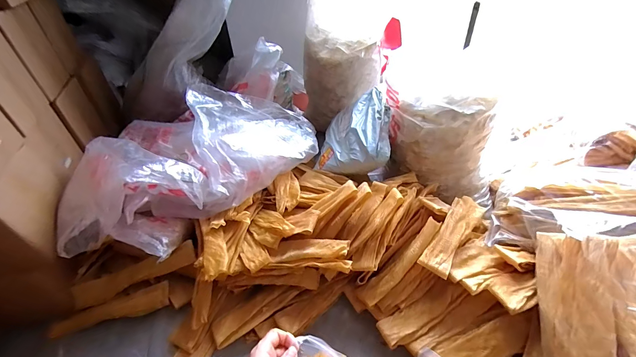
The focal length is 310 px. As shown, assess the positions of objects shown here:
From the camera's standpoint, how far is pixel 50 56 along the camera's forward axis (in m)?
0.899

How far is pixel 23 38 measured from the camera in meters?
0.801

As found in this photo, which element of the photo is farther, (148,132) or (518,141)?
(518,141)

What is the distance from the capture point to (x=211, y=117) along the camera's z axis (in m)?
1.030

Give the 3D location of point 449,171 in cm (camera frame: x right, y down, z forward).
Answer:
(45.1, -2.3, 105.2)

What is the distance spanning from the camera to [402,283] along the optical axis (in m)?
0.819

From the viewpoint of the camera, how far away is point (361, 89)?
1353mm

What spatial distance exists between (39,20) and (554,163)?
174.8 cm

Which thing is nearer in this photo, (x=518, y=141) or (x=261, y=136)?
(x=261, y=136)

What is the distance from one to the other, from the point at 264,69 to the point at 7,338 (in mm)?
1102

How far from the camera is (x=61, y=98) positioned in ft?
3.011

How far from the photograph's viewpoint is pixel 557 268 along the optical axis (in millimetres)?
728

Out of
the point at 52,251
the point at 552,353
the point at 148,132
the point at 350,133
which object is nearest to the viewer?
the point at 552,353

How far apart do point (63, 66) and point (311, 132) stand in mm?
822

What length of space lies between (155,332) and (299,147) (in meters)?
0.708

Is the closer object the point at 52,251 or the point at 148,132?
the point at 52,251

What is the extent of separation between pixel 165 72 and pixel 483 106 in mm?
1073

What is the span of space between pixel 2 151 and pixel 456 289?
3.604 feet

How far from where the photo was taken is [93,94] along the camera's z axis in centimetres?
109.5

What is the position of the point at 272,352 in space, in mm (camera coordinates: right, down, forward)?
(-56, 216, 381)

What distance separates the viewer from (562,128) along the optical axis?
3.925 feet

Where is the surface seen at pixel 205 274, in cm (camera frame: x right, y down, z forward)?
(-28.9, 24.7, 79.2)

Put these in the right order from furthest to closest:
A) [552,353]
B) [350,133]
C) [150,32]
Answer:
[150,32], [350,133], [552,353]
